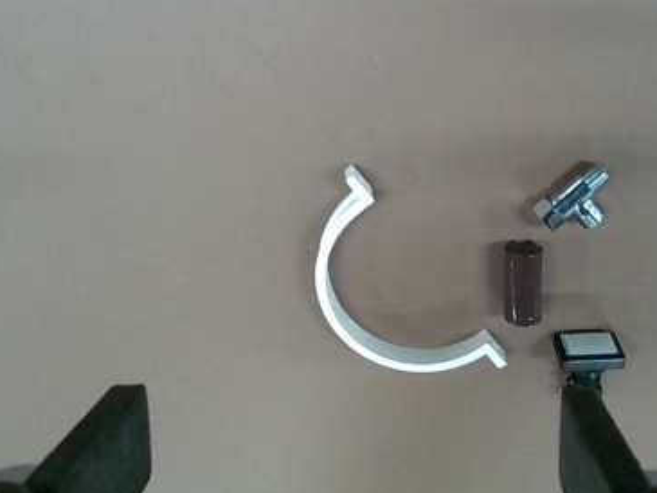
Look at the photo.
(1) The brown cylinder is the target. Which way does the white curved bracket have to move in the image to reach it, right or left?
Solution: Right.
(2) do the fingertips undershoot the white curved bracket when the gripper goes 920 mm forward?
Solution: No.
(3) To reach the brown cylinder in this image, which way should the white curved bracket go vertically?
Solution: Up.
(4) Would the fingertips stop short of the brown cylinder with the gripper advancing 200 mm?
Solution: Yes.
